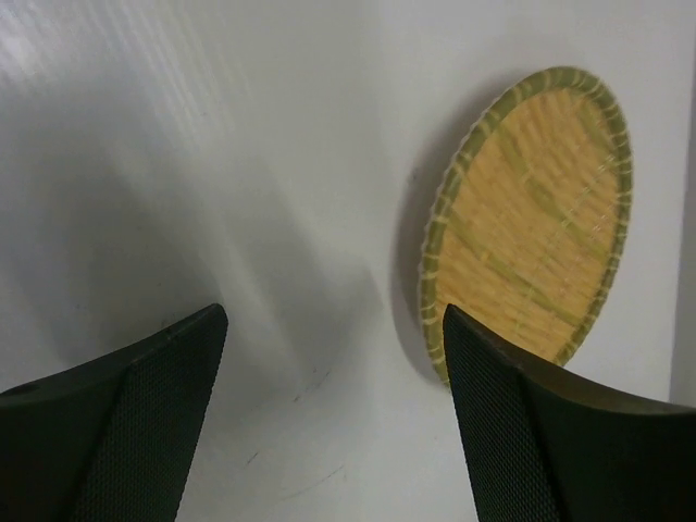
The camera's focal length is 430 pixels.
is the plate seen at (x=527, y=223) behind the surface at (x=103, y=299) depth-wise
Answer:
yes
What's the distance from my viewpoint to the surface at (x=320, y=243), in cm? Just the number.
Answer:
16.9
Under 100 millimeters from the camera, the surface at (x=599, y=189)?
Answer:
no
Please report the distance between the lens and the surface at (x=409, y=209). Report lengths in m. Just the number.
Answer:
0.190
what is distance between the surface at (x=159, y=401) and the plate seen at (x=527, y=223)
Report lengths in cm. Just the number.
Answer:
19.7
